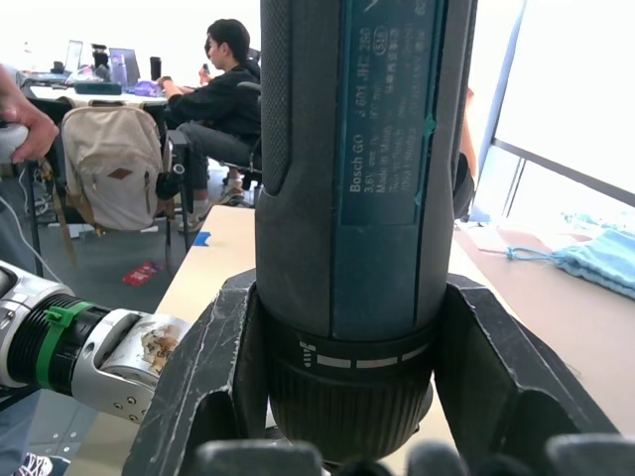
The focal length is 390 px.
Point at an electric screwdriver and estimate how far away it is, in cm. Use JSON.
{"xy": [364, 78], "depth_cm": 5.7}
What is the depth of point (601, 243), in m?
0.621
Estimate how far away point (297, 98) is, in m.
0.060
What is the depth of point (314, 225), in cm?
6.4
